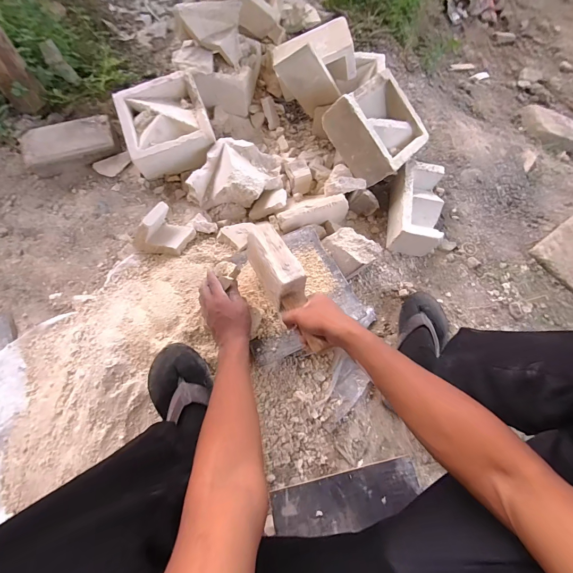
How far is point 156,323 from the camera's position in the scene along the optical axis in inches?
23.55

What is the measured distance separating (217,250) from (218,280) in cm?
17.0

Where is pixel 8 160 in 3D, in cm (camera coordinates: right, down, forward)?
(-73.3, -33.3, 81.9)

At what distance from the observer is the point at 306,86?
0.79 metres

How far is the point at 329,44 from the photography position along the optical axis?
77.2 cm

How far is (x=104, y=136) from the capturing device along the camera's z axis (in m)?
0.78

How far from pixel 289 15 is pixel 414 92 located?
466 millimetres

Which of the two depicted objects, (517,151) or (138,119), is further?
(517,151)

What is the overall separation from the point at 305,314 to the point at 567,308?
0.67m

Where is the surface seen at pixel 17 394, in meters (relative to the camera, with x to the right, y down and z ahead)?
(-0.534, 0.214, 0.618)

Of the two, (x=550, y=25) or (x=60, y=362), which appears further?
(x=550, y=25)

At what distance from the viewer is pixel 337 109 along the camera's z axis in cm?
69.0

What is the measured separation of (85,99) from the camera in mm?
858

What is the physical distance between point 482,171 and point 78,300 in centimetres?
108.1

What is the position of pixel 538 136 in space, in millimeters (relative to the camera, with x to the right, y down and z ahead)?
(884, -527, 1092)

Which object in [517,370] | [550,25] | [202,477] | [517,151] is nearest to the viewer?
[202,477]

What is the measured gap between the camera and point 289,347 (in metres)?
0.62

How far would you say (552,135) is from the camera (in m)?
1.07

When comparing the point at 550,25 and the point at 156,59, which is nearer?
the point at 156,59

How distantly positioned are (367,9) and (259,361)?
1212 mm

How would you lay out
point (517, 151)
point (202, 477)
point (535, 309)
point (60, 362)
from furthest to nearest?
point (517, 151), point (535, 309), point (60, 362), point (202, 477)

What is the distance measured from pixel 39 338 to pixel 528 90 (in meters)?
1.91

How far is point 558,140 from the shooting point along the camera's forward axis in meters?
1.07
